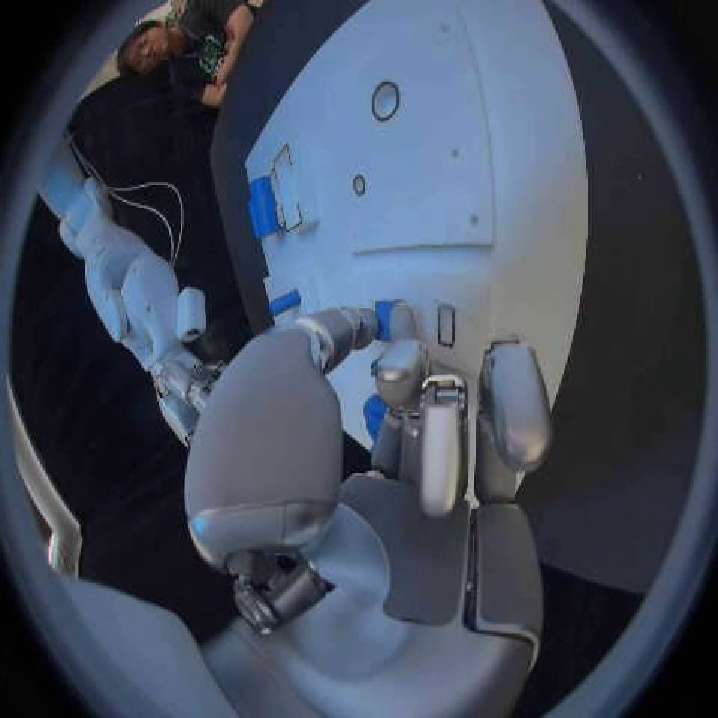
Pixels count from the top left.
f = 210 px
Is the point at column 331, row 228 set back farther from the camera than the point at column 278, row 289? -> no
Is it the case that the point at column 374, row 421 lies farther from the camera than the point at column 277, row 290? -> no
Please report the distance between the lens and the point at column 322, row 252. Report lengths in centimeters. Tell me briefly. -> Its depth is about 20.5 centimetres.
